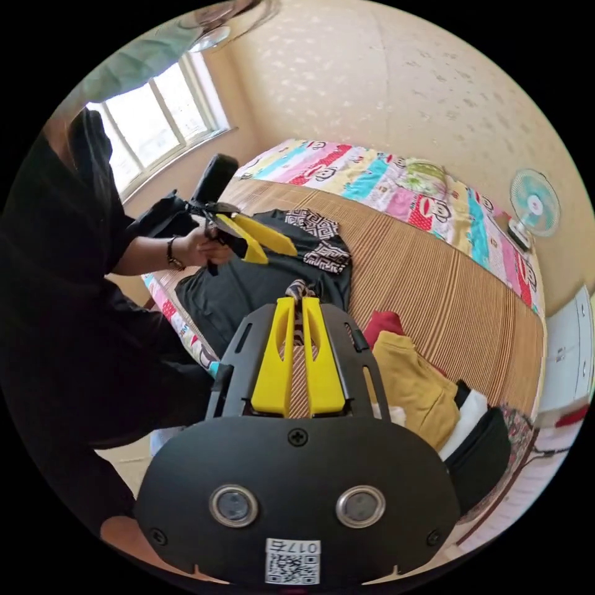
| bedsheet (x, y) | <372, 177> |
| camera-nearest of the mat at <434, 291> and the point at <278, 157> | the mat at <434, 291> |
